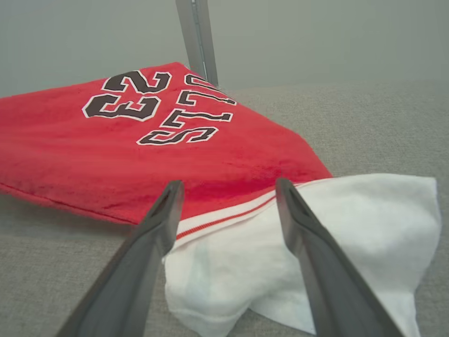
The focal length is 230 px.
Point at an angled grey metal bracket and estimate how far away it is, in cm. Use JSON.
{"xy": [197, 35], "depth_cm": 52.2}
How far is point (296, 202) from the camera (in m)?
0.093
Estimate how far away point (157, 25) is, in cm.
51.2
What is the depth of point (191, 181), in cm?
17.0
